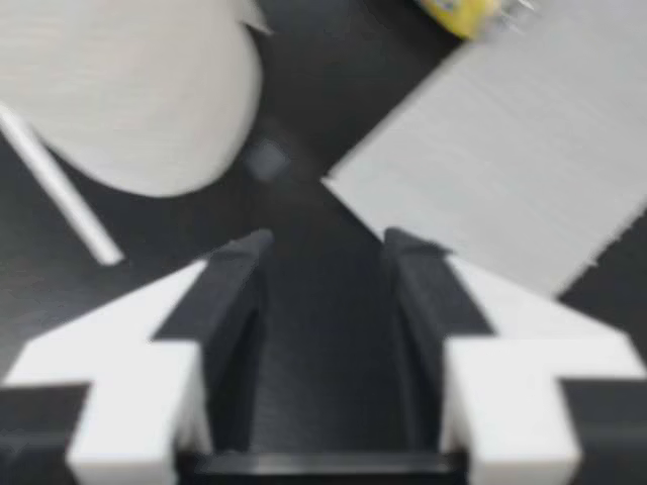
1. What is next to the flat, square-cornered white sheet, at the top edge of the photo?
A partly visible yellow object
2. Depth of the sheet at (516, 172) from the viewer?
359 mm
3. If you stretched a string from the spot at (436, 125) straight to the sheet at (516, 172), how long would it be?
53 mm
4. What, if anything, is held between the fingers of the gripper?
Nothing
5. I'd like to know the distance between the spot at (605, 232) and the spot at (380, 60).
164 mm
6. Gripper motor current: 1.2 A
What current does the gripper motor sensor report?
The gripper motor current is reported as 1.2 A.
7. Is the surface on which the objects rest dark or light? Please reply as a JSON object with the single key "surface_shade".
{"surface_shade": "dark"}
